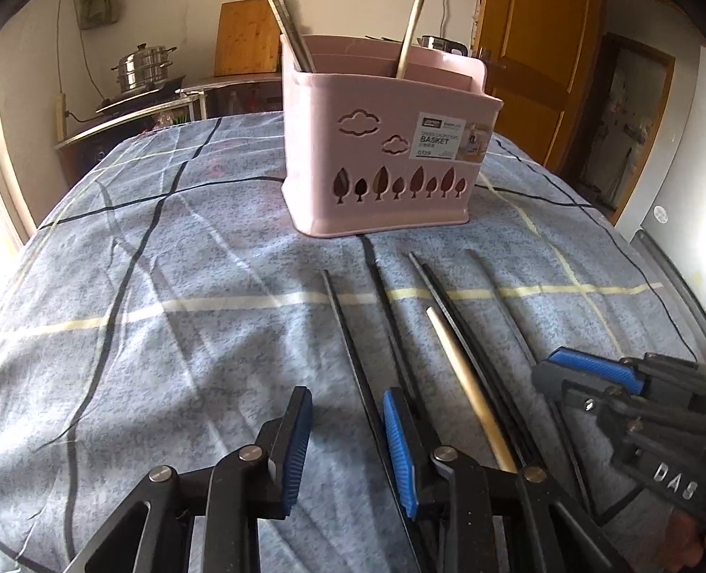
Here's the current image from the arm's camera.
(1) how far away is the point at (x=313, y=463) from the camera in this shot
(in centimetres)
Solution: Approx. 10.2 centimetres
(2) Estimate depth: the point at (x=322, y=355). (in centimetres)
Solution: Approx. 13.7 centimetres
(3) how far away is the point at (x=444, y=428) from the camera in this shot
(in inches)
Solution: Approx. 4.6 inches
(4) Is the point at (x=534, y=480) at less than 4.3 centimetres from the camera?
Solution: Nope
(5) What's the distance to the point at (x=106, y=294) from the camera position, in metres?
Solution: Approx. 0.149 metres
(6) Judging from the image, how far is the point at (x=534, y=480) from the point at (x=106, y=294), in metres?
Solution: Approx. 0.233 metres
